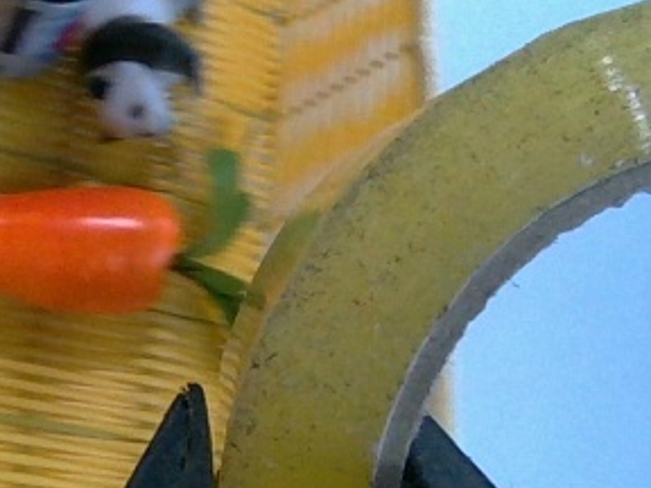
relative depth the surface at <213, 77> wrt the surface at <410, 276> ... 10 in
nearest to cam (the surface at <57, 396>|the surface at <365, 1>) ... the surface at <57, 396>
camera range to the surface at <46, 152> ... 12 in
